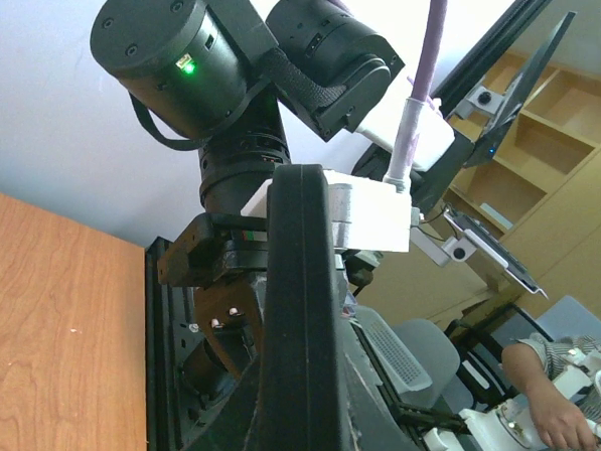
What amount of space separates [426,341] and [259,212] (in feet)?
4.78

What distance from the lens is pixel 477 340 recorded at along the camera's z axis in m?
3.09

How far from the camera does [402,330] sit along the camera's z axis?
5.090 ft

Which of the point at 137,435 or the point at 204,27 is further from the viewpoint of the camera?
the point at 137,435

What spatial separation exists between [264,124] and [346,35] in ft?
0.23

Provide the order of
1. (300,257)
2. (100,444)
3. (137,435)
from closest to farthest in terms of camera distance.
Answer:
(300,257) < (100,444) < (137,435)

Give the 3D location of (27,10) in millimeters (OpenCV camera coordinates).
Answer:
(-352, -278, 504)

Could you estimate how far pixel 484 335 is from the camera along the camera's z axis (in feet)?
10.04

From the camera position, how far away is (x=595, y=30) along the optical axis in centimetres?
298.8

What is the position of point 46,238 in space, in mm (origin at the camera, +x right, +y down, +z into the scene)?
(-366, 18, 558)

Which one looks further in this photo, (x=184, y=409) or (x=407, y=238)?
(x=184, y=409)

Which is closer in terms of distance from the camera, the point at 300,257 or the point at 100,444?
the point at 300,257

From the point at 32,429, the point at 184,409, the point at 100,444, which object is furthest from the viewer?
the point at 184,409

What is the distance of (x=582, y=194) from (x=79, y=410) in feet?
12.39

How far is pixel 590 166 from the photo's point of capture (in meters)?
3.19

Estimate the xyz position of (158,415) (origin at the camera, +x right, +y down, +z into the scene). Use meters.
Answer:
(-0.168, 0.225, 0.457)

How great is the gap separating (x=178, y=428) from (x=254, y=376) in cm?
44.2

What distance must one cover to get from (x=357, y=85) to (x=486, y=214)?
3.69 metres

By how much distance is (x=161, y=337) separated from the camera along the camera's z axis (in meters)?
0.55

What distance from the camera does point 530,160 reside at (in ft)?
11.26

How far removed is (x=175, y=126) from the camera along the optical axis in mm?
206

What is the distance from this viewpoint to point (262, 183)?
0.714ft

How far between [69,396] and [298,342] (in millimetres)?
448
